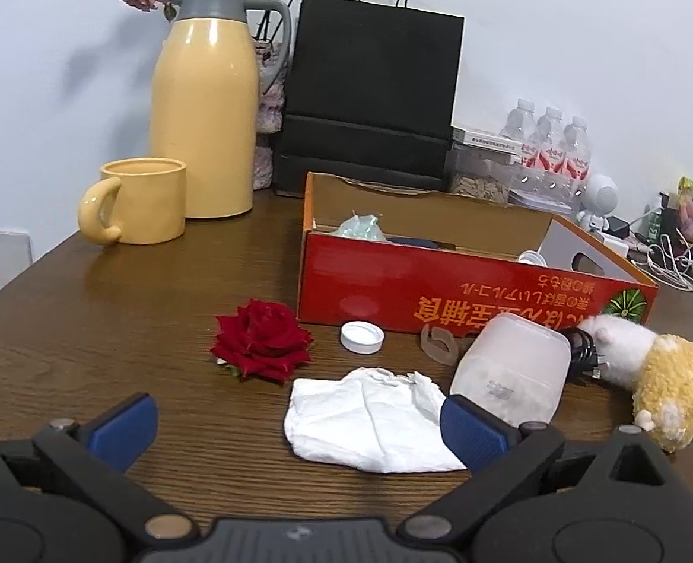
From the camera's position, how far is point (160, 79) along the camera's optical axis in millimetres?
450

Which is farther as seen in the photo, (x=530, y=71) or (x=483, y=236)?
(x=530, y=71)

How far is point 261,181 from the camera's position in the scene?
680mm

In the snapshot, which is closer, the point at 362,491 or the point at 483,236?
the point at 362,491

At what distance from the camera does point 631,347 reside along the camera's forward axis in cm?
28.1

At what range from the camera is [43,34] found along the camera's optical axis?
2.029 ft

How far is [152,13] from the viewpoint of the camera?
63.4 centimetres

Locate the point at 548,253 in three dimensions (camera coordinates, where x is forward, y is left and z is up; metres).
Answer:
(0.538, -0.267, 0.038)

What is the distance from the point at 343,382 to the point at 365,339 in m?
0.055

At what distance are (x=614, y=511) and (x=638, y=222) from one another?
1010mm

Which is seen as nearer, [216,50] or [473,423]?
[473,423]

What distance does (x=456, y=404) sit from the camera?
5.13 inches

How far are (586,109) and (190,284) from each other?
80.4cm

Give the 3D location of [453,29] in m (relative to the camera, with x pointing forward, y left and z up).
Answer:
(0.577, -0.170, 0.379)

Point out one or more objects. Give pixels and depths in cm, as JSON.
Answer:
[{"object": "desk", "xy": [62, 340], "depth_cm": 25.5}]

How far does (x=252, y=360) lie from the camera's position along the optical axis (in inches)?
9.92

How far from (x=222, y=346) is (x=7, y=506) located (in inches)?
8.22

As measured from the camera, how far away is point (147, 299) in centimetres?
32.7
